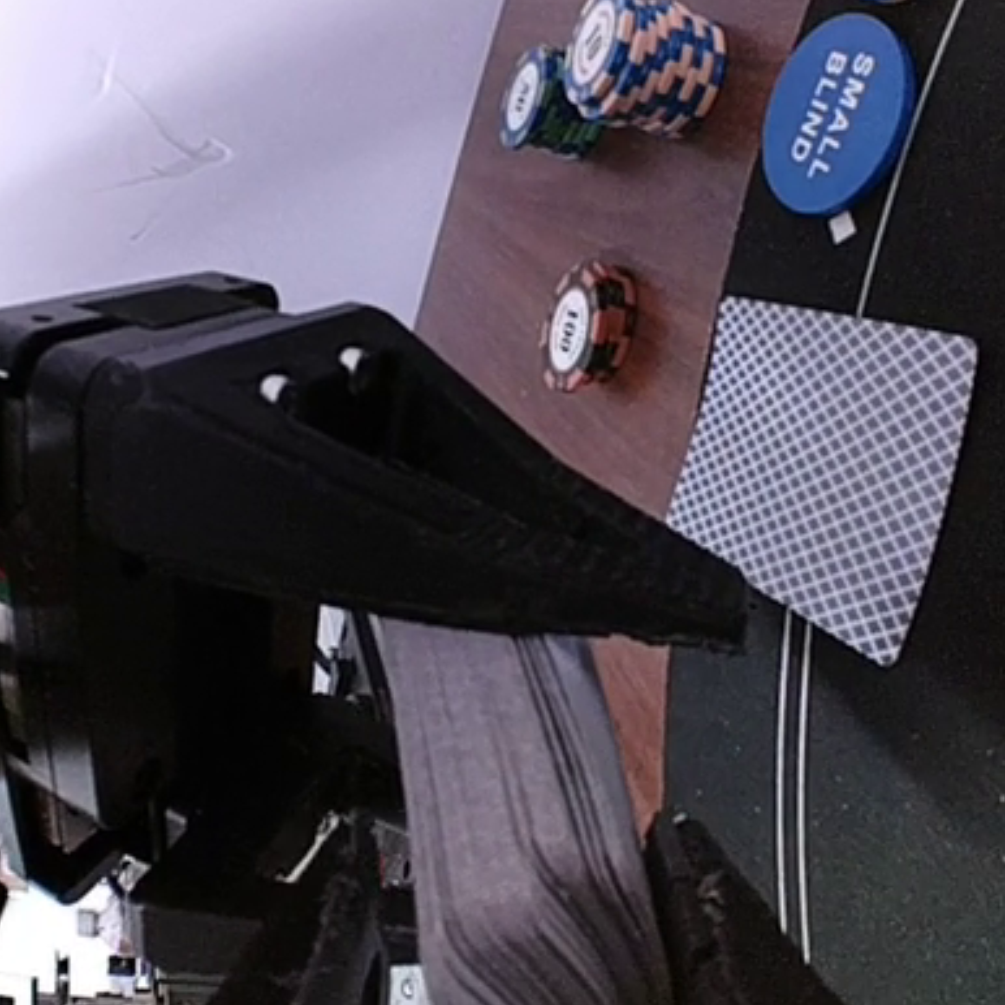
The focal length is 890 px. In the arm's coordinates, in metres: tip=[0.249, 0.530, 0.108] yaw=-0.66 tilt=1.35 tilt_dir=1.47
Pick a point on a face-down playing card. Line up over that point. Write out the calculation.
Face-down playing card: pixel (821, 459)
Where the gripper would land: (517, 861)
Error right in the image ≈ -0.023 m (measured in the arm's xy plane; from this camera angle, the point appears right of the landing spot)
Error up in the image ≈ 0.078 m
Image right, in the arm's axes = (cos(yaw), sin(yaw)) = (cos(-0.66), sin(-0.66)) = (0.790, -0.613)
Image up, in the arm's axes = (-sin(yaw), cos(yaw)) = (0.613, 0.790)
Move = error right × image right + error up × image up = -0.023 × (0.790, -0.613) + 0.078 × (0.613, 0.790) = (0.030, 0.076) m
Goal = tip + move = (0.249, 0.530) + (0.030, 0.076) = (0.279, 0.606) m
Length of the move = √(0.030² + 0.076²) = 0.082 m
Lined up to begin with (within 0.02 m)? 0.082 ≥ 0.02, so no
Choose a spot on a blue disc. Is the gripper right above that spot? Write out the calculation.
Blue disc: pixel (844, 95)
Where the gripper would land: (517, 861)
Error right in the image ≈ 0.019 m
Error up in the image ≈ 0.147 m
Image right, in the arm's axes = (cos(yaw), sin(yaw)) = (cos(-0.66), sin(-0.66)) = (0.790, -0.613)
Image up, in the arm's axes = (-sin(yaw), cos(yaw)) = (0.613, 0.790)
Move = error right × image right + error up × image up = 0.019 × (0.790, -0.613) + 0.147 × (0.613, 0.790) = (0.105, 0.104) m
Goal = tip + move = (0.249, 0.530) + (0.105, 0.104) = (0.354, 0.634) m
Length of the move = √(0.105² + 0.104²) = 0.148 m
Lined up (within 0.02 m)? 0.148 ≥ 0.02, so no
